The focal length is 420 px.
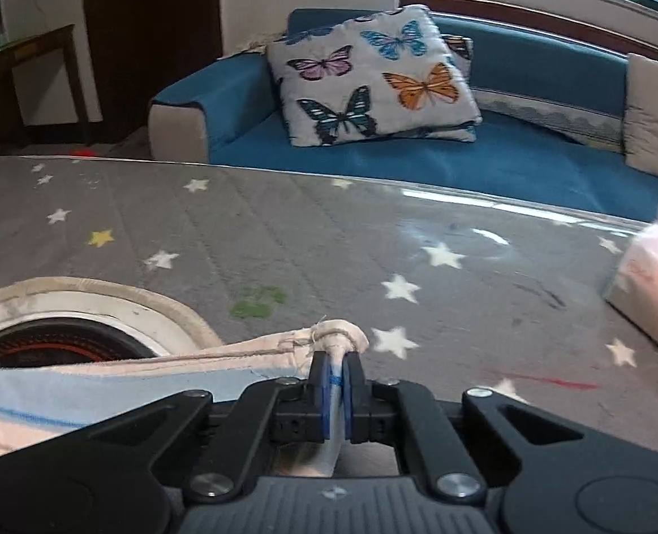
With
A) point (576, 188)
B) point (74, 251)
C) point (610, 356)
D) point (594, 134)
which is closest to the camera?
point (610, 356)

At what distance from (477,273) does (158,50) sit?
2.327 metres

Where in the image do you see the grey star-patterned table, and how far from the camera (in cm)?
[278, 231], 32.7 cm

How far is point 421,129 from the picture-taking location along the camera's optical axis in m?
1.248

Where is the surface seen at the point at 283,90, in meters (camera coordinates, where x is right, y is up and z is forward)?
(-0.151, 0.577, 1.283)

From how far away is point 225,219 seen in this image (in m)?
0.340

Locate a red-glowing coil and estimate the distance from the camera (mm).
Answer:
[52,338], 241 mm

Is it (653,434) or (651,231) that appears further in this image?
(651,231)

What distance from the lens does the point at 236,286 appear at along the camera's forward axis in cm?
27.9

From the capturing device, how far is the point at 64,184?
1.323 ft

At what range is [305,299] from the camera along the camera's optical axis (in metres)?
0.269

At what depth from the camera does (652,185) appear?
45.36 inches

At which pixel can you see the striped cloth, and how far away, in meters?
(52,400), 0.150 meters

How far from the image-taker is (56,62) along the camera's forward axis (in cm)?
191.4

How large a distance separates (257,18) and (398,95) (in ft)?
2.915

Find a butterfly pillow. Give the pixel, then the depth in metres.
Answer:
[374, 78], 1.218 metres

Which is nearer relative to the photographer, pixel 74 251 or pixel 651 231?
pixel 651 231

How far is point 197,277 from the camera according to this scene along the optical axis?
28.6 cm

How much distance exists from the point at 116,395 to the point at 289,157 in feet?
3.546

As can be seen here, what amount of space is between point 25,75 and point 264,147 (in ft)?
7.020

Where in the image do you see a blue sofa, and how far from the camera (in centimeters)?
[504, 152], 124.0 centimeters

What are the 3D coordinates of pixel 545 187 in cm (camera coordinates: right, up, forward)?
(62.2, 22.8, 108.0)
